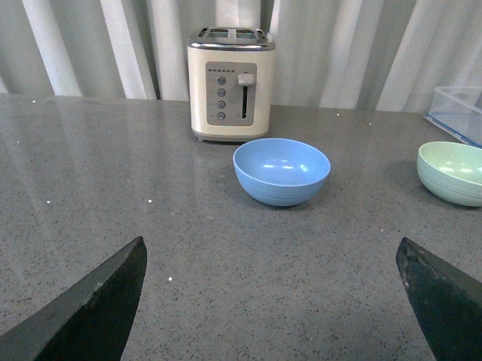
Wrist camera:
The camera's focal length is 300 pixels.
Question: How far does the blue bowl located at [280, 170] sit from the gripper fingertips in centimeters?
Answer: The fingertips are 39.3 cm from the blue bowl located at [280, 170].

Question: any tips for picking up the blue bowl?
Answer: grip it gently by the rim with one finger inside and one outside.

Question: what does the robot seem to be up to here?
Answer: probably moving bowls around a counter

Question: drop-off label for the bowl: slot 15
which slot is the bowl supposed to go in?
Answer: slot 15

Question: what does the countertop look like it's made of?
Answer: it looks like speckled grey stone or a laminate made to look like it.

